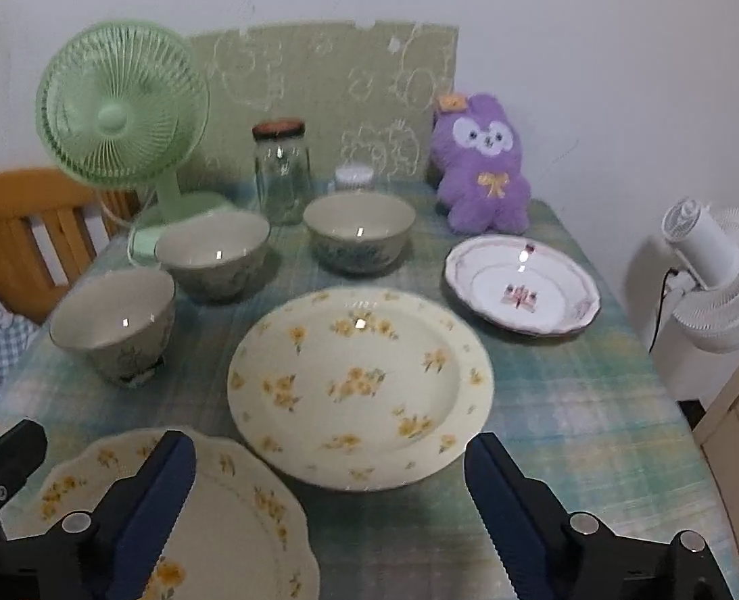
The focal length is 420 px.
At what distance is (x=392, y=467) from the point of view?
9.85 inches

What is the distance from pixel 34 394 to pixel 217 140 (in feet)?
1.59

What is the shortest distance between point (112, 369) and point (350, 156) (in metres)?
0.50

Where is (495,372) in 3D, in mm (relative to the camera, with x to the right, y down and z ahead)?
(114, 64, 361)

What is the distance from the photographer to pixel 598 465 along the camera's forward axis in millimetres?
280

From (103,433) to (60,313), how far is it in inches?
4.74

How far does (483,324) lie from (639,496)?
9.01 inches

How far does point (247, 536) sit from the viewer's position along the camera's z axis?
229 millimetres

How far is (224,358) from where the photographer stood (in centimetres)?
36.9

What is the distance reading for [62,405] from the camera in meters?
0.31

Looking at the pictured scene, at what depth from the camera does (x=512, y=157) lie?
0.54 m

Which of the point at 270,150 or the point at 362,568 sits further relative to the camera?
the point at 270,150

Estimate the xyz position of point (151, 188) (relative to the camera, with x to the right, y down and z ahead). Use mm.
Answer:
(-393, -210, 669)

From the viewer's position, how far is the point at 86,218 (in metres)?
0.68

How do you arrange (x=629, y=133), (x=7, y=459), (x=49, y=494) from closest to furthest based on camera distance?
1. (x=7, y=459)
2. (x=49, y=494)
3. (x=629, y=133)

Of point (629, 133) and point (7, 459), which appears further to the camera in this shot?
point (629, 133)

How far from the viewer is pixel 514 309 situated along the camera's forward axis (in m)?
0.43

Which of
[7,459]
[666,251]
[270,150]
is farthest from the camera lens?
[666,251]

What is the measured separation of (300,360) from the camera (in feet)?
1.15

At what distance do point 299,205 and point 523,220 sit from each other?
1.032 ft

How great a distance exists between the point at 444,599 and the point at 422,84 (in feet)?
2.10

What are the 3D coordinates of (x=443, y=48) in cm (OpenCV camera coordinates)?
(12.0, -38.3, 54.5)
